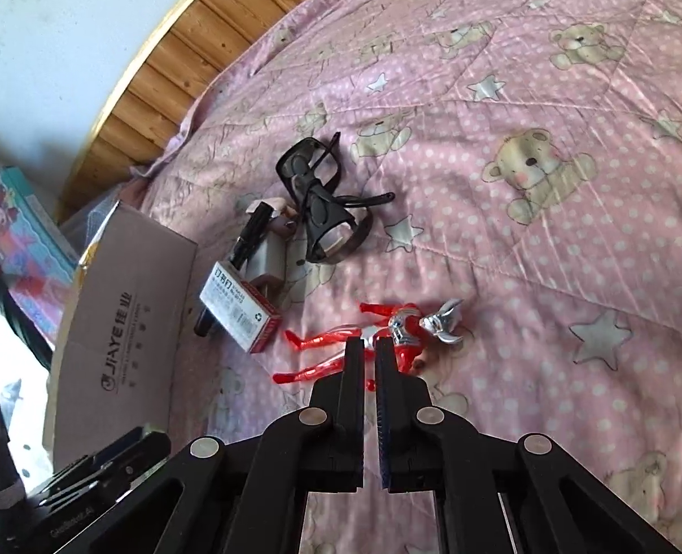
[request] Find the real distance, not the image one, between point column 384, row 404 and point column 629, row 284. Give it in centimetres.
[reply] 12.1
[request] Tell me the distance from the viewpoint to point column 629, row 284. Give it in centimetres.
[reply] 11.4
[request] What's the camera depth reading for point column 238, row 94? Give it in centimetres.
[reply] 56.2
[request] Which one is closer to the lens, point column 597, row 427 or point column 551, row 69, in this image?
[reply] point column 597, row 427
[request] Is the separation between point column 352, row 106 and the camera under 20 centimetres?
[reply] No.
